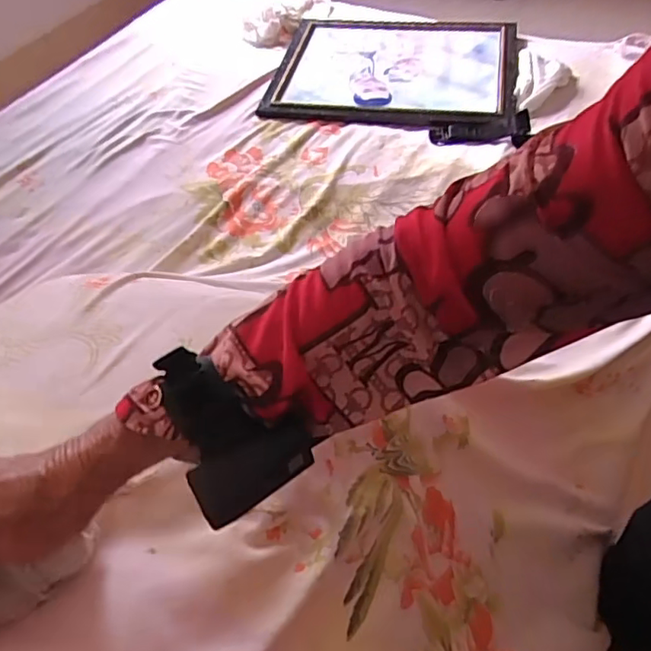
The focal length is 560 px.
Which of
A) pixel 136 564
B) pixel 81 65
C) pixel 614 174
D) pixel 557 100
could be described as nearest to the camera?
pixel 614 174

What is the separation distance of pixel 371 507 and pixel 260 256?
666 mm

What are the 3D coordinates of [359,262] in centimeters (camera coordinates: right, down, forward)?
(1.9, -3.5, 31.2)

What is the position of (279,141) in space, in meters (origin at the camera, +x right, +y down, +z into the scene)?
(-0.108, -0.432, 1.342)

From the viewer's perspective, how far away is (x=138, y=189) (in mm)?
1204

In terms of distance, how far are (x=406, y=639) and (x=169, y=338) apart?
1.091 ft

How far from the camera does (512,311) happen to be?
278 mm

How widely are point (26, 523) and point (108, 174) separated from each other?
1.121 m

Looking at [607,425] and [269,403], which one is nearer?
[269,403]

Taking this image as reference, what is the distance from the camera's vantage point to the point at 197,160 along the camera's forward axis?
1291mm

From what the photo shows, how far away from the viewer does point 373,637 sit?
421mm

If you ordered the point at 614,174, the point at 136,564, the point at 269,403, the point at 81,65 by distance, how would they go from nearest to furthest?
the point at 614,174 → the point at 269,403 → the point at 136,564 → the point at 81,65

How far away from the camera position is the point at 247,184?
1.200m

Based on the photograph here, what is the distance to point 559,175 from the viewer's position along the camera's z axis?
237mm

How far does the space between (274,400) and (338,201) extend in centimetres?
90.8

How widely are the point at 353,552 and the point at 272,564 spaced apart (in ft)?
0.250

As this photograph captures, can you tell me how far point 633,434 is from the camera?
77.1cm

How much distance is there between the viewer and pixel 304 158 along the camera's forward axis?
1274mm

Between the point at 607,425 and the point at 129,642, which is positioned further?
the point at 607,425

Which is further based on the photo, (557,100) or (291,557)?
(557,100)

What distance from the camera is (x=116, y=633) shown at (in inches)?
13.04

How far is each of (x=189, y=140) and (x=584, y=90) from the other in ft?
3.138

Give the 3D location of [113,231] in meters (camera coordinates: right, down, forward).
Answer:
(-0.414, -0.182, 1.114)
